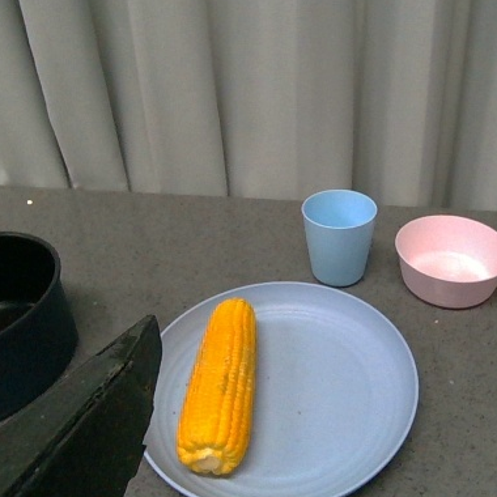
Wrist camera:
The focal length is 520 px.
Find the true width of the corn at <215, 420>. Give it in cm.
about 4.8 centimeters
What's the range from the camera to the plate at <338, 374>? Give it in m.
about 0.448 meters
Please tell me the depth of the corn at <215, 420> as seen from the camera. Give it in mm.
about 356 millimeters
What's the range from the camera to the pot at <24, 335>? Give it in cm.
about 39.9 centimeters
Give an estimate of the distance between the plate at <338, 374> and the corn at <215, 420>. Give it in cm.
about 12.6 centimeters
